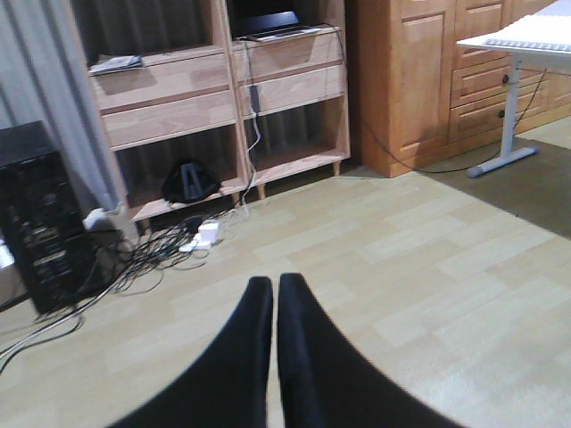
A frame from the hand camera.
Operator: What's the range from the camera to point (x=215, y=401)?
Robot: 0.06 m
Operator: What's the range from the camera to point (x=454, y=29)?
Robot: 2.13 m
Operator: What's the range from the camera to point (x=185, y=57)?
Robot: 1.82 m
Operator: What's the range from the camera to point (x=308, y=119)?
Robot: 2.58 m
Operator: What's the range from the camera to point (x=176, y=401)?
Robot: 0.06 m
